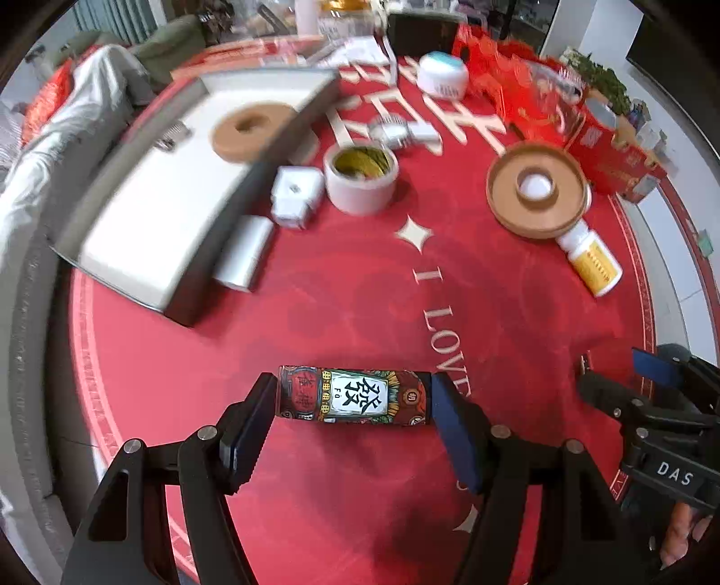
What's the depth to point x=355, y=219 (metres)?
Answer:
About 0.179 m.
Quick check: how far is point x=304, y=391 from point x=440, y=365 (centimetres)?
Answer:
About 8.0 cm.
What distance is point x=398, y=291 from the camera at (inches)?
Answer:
About 6.4 in.
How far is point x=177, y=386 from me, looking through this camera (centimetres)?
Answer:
About 14.1 cm.
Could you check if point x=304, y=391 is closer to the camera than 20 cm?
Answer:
Yes.
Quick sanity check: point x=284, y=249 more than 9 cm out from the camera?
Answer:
Yes.
